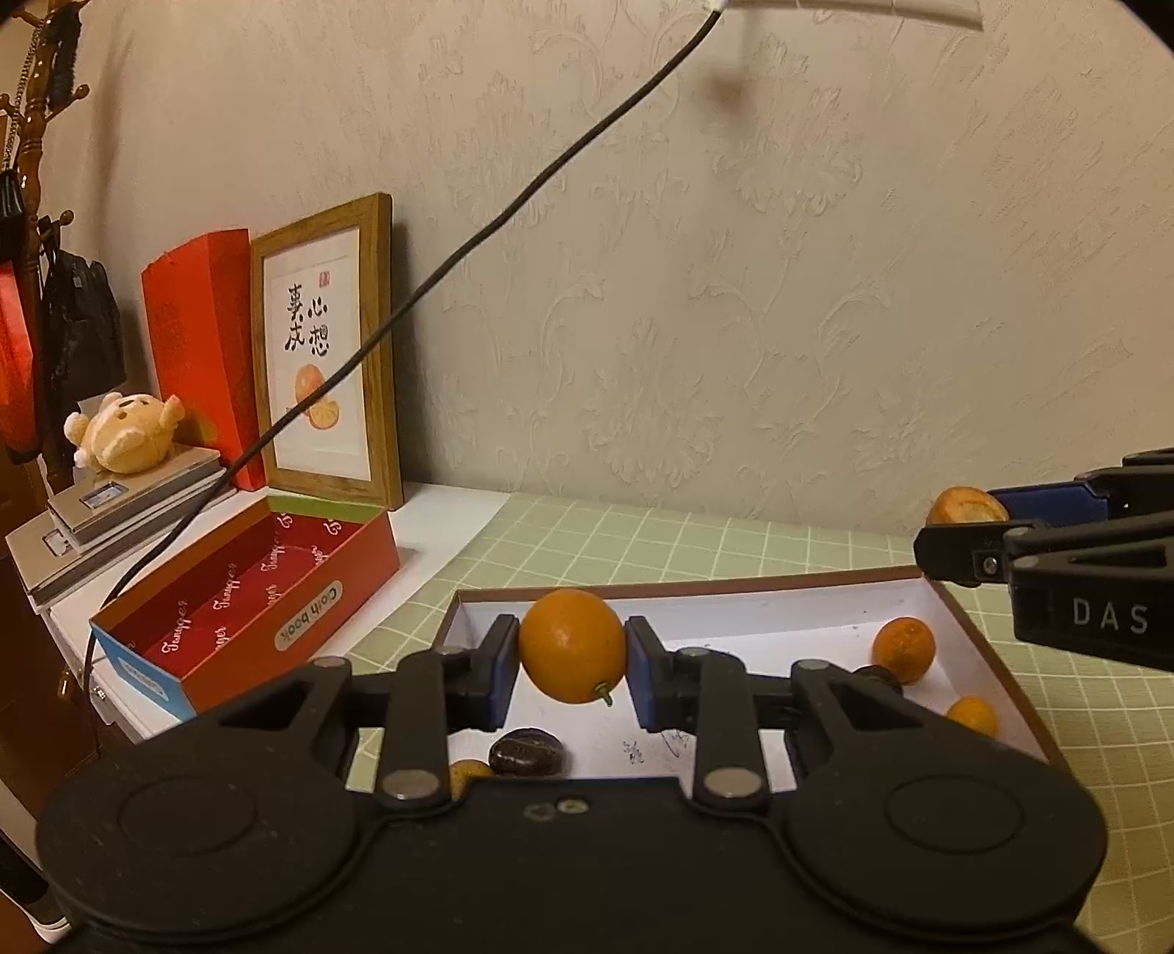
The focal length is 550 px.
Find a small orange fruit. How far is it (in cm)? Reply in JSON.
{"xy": [572, 650], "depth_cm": 13.7}
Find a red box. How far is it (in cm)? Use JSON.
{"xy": [197, 286], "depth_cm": 56.7}
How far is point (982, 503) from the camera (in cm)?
15.5
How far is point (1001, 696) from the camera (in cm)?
22.2
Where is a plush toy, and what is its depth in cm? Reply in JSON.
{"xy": [128, 435], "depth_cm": 55.2}
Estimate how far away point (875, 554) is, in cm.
42.1
